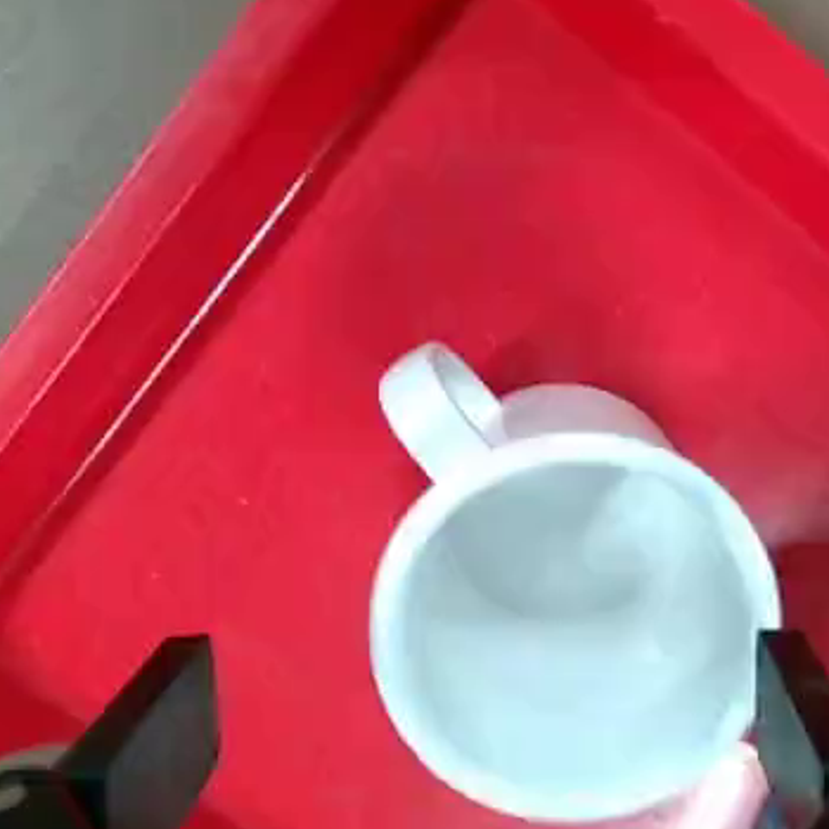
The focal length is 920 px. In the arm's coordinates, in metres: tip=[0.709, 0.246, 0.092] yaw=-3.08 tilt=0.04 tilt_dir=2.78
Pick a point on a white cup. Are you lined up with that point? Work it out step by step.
White cup: pixel (574, 593)
Spot straight below the gripper: (497, 510)
Error right in the picture ≈ 0.018 m
Error up in the picture ≈ -0.020 m
Picture right, in the arm's axes = (cos(yaw), sin(yaw)) = (cos(-3.08), sin(-3.08)) = (-0.998, -0.062)
Picture up, in the arm's axes = (-sin(yaw), cos(yaw)) = (0.062, -0.998)
Move = error right × picture right + error up × picture up = 0.018 × (-0.998, -0.062) + (-0.020) × (0.062, -0.998) = (-0.019, 0.019) m
Goal = tip + move = (0.709, 0.246) + (-0.019, 0.019) = (0.690, 0.265) m
Distance to move = √((-0.019)² + 0.019²) = 0.027 m
Lined up (within 0.02 m)? 0.027 ≥ 0.02, so no
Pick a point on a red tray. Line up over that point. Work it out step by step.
Red tray: pixel (489, 126)
Spot straight below the gripper: (497, 510)
Error right in the picture ≈ 0.000 m
Error up in the picture ≈ 0.091 m
Picture right, in the arm's axes = (cos(yaw), sin(yaw)) = (cos(-3.08), sin(-3.08)) = (-0.998, -0.062)
Picture up, in the arm's axes = (-sin(yaw), cos(yaw)) = (0.062, -0.998)
Move = error right × picture right + error up × picture up = 0.000 × (-0.998, -0.062) + 0.091 × (0.062, -0.998) = (0.006, -0.091) m
Goal = tip + move = (0.709, 0.246) + (0.006, -0.091) = (0.715, 0.155) m
Distance to move = √(0.006² + (-0.091)²) = 0.091 m
Lined up before moving (within 0.02 m)? 0.091 ≥ 0.02, so no
